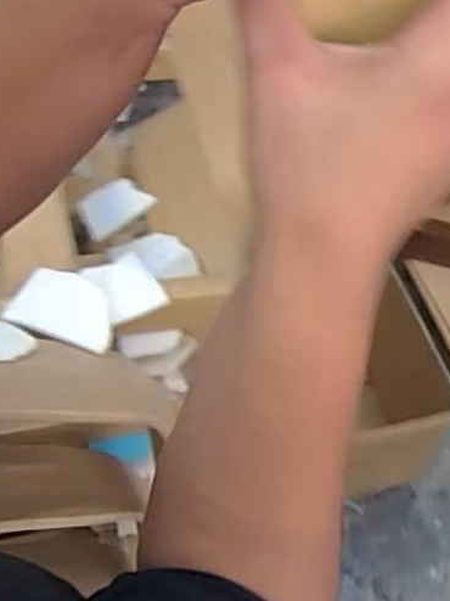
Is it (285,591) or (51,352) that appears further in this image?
(51,352)

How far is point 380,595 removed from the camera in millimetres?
1629

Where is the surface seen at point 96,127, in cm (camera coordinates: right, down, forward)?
(-5.5, -7.5, 33.0)

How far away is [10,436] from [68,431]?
0.084 meters

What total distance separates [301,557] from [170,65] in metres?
0.987

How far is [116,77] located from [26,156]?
0.058 meters

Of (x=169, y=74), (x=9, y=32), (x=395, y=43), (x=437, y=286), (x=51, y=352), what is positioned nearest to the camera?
(x=395, y=43)

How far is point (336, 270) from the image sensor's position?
0.946 ft

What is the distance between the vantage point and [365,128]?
0.845ft

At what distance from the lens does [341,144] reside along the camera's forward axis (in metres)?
0.262

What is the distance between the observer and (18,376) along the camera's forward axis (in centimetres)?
73.5

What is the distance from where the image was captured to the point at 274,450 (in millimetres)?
325

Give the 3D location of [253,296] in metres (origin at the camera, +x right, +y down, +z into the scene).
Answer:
(0.012, -0.002, 0.309)

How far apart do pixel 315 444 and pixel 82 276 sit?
0.581 meters

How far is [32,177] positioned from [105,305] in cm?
50.1

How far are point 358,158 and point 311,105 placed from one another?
0.081 feet

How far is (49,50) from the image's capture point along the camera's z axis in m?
0.281

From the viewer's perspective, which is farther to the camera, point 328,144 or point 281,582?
point 281,582

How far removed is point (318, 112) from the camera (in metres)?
0.259

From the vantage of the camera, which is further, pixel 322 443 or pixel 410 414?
pixel 410 414

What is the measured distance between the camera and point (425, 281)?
6.652ft

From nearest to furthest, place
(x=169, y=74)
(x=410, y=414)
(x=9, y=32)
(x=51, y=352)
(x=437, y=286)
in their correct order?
1. (x=9, y=32)
2. (x=51, y=352)
3. (x=169, y=74)
4. (x=410, y=414)
5. (x=437, y=286)

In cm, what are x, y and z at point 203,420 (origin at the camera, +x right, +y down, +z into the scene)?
(-0.9, 5.4, 35.0)
